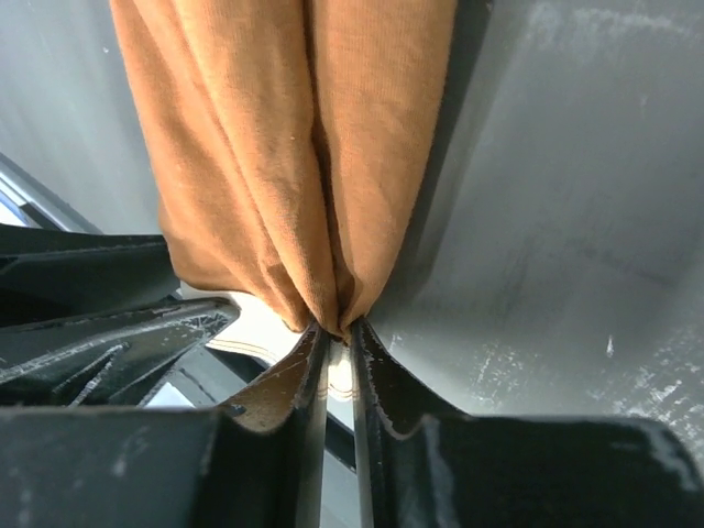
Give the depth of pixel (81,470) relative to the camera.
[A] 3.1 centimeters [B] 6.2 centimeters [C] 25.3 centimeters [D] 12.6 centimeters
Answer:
[A] 3.1 centimeters
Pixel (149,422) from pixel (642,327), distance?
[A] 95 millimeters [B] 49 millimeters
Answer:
[A] 95 millimeters
